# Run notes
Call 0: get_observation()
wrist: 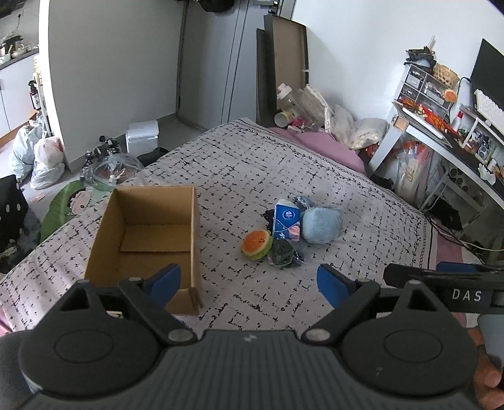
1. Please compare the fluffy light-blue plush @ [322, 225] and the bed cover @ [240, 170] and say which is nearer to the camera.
the fluffy light-blue plush
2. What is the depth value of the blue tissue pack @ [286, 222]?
approx. 43.5 cm
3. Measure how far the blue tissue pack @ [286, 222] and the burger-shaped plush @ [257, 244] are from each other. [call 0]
approx. 7.6 cm
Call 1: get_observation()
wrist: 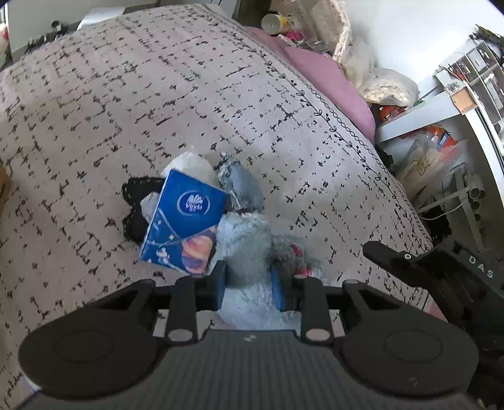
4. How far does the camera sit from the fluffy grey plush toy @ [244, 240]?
approx. 14.7 cm
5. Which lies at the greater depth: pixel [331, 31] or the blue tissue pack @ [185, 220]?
pixel [331, 31]
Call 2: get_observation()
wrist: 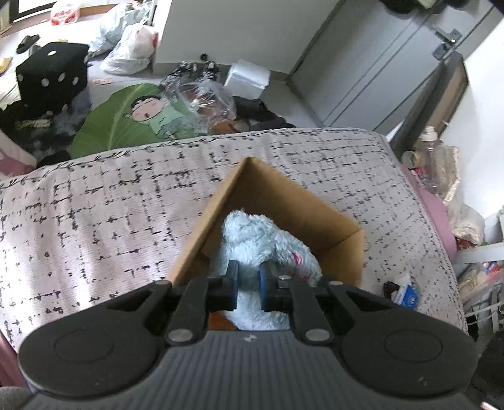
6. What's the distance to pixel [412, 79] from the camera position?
approx. 77.3 cm
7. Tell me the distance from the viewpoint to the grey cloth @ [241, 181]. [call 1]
approx. 19.0 cm
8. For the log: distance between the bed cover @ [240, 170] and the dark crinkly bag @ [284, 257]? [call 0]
approx. 28.2 cm
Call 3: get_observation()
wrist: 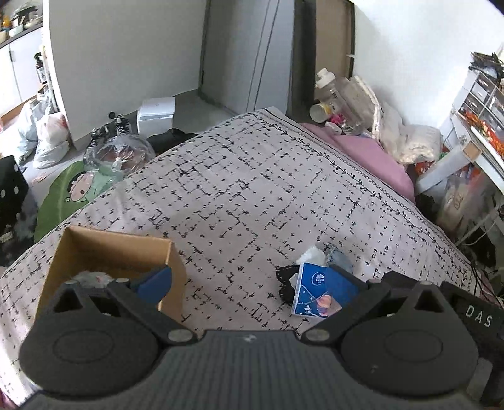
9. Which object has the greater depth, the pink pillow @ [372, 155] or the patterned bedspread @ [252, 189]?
the pink pillow
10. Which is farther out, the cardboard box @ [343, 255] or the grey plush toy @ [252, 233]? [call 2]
the cardboard box
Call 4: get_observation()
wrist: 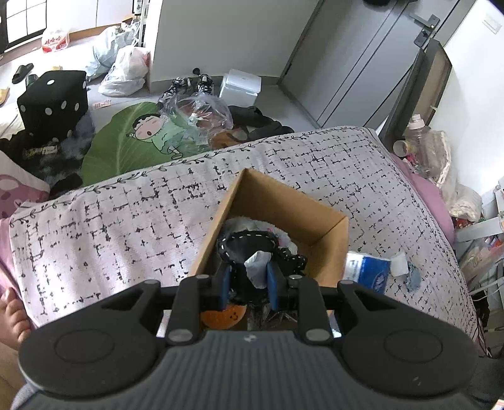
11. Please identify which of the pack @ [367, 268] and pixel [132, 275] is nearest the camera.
the pack @ [367, 268]
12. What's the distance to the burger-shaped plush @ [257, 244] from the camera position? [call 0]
approx. 39.7 cm
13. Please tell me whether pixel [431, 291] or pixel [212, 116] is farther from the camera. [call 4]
pixel [212, 116]
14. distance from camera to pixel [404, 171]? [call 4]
approx. 60.3 cm
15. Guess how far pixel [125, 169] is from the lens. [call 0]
approx. 109.9 cm
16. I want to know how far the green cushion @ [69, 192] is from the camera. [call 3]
approx. 84.6 cm
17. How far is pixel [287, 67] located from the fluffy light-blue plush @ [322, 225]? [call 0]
approx. 78.5 cm
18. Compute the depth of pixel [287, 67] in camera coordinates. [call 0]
approx. 86.5 cm
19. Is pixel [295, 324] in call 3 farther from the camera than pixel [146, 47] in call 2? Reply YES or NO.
NO
